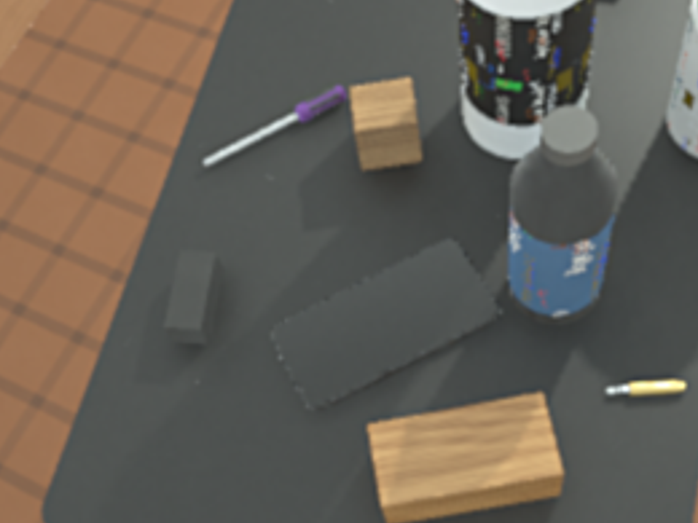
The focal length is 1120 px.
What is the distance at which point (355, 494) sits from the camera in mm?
727

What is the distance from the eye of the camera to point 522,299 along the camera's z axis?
29.80 inches

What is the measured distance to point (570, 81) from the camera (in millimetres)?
768

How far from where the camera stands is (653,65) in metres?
0.856
